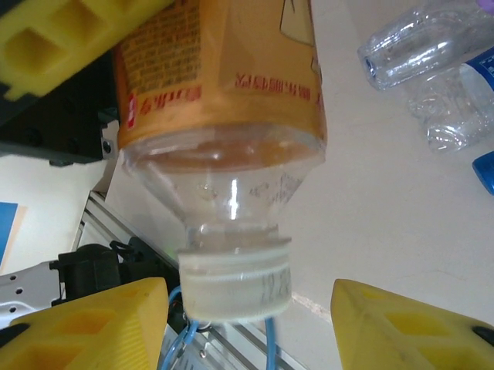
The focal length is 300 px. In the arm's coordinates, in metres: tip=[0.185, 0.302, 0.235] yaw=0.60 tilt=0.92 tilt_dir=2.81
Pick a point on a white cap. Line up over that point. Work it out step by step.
White cap: pixel (242, 287)
Going straight down, the gripper lands at: (405, 269)
Offset right in the image: about 0.014 m, ignoring height (the point only appears left of the landing spot because of the viewpoint)
Offset up in the image: about 0.005 m, ignoring height (the point only appears below the landing spot because of the viewpoint)
Image right, in the arm's axes = (cos(yaw), sin(yaw)) = (cos(0.60), sin(0.60)) = (0.825, 0.565)
Image up, in the arm's axes = (-sin(yaw), cos(yaw)) = (-0.565, 0.825)
Move = offset right * image right + offset up * image up = 0.014 * (0.825, 0.565) + 0.005 * (-0.565, 0.825) = (0.009, 0.012) m
New position = tip + move = (0.185, 0.302) + (0.009, 0.012) = (0.194, 0.314) m
Length of the move = sqrt(0.009^2 + 0.012^2) = 0.015 m
Lined up before moving (within 0.02 m)? 0.015 < 0.02, so yes
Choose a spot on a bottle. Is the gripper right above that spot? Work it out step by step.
Bottle: pixel (438, 31)
Going straight down, the gripper lands at: (405, 269)
Offset right in the image: about 0.052 m
Offset up in the image: about 0.182 m
Image right, in the arm's axes = (cos(yaw), sin(yaw)) = (cos(0.60), sin(0.60)) = (0.825, 0.565)
Image up, in the arm's axes = (-sin(yaw), cos(yaw)) = (-0.565, 0.825)
Move = offset right * image right + offset up * image up = 0.052 * (0.825, 0.565) + 0.182 * (-0.565, 0.825) = (-0.060, 0.180) m
New position = tip + move = (0.185, 0.302) + (-0.060, 0.180) = (0.125, 0.482) m
Length of the move = sqrt((-0.060)^2 + 0.180^2) = 0.190 m
Lined up (within 0.02 m)? 0.190 >= 0.02, so no
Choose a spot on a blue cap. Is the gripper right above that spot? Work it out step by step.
Blue cap: pixel (482, 165)
Going straight down, the gripper lands at: (405, 269)
Offset right in the image: about 0.065 m
Offset up in the image: about 0.074 m
Image right, in the arm's axes = (cos(yaw), sin(yaw)) = (cos(0.60), sin(0.60)) = (0.825, 0.565)
Image up, in the arm's axes = (-sin(yaw), cos(yaw)) = (-0.565, 0.825)
Move = offset right * image right + offset up * image up = 0.065 * (0.825, 0.565) + 0.074 * (-0.565, 0.825) = (0.012, 0.098) m
New position = tip + move = (0.185, 0.302) + (0.012, 0.098) = (0.197, 0.400) m
Length of the move = sqrt(0.012^2 + 0.098^2) = 0.099 m
Lined up (within 0.02 m)? 0.099 >= 0.02, so no
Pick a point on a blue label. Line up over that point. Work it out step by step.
Blue label: pixel (475, 63)
Going straight down, the gripper lands at: (405, 269)
Offset right in the image: about 0.070 m
Offset up in the image: about 0.142 m
Image right, in the arm's axes = (cos(yaw), sin(yaw)) = (cos(0.60), sin(0.60)) = (0.825, 0.565)
Image up, in the arm's axes = (-sin(yaw), cos(yaw)) = (-0.565, 0.825)
Move = offset right * image right + offset up * image up = 0.070 * (0.825, 0.565) + 0.142 * (-0.565, 0.825) = (-0.022, 0.157) m
New position = tip + move = (0.185, 0.302) + (-0.022, 0.157) = (0.163, 0.459) m
Length of the move = sqrt((-0.022)^2 + 0.157^2) = 0.159 m
Lined up before moving (within 0.02 m)? 0.159 >= 0.02, so no
